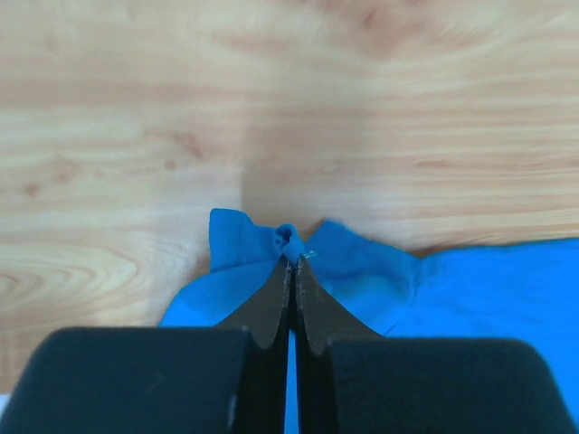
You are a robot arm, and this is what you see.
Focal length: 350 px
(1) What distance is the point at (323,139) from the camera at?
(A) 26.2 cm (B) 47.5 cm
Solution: (A) 26.2 cm
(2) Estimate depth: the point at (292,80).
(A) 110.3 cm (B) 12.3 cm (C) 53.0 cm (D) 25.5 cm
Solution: (D) 25.5 cm
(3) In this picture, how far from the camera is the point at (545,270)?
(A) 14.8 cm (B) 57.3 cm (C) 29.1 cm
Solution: (C) 29.1 cm
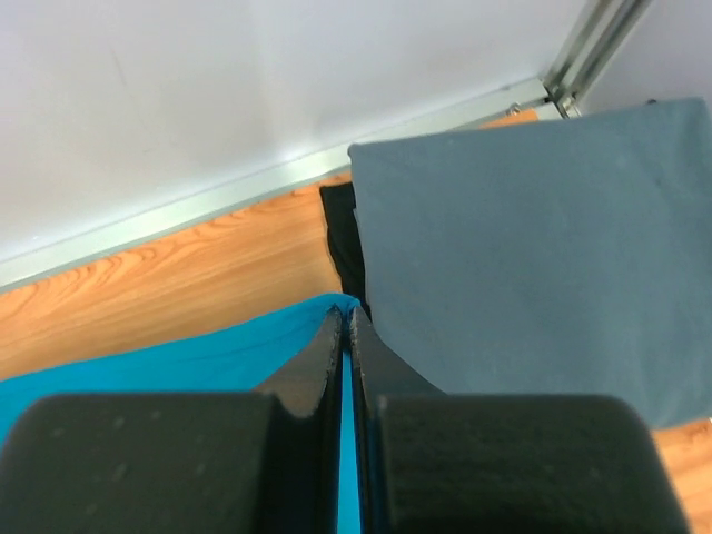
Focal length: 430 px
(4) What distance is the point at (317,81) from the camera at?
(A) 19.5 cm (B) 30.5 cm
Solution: (B) 30.5 cm
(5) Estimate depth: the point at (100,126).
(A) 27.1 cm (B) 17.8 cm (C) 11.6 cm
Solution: (A) 27.1 cm
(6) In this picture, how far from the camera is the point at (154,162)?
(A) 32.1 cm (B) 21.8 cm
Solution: (A) 32.1 cm
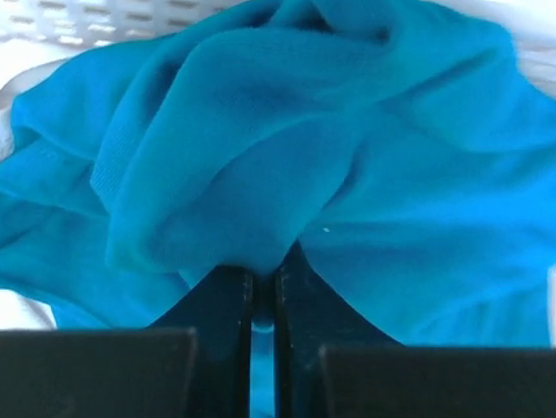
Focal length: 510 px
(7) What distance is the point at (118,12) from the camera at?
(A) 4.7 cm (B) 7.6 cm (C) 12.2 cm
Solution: (C) 12.2 cm
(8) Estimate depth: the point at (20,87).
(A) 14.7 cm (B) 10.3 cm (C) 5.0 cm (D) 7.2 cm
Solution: (A) 14.7 cm
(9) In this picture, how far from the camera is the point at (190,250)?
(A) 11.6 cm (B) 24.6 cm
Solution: (A) 11.6 cm
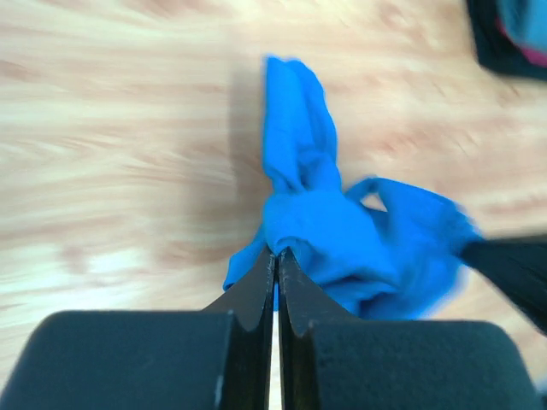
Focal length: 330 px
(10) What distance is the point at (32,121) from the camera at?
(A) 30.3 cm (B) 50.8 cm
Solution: (A) 30.3 cm
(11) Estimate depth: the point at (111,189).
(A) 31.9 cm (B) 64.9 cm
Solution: (A) 31.9 cm
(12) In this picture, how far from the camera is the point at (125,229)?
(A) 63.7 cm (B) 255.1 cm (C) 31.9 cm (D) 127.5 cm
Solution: (C) 31.9 cm
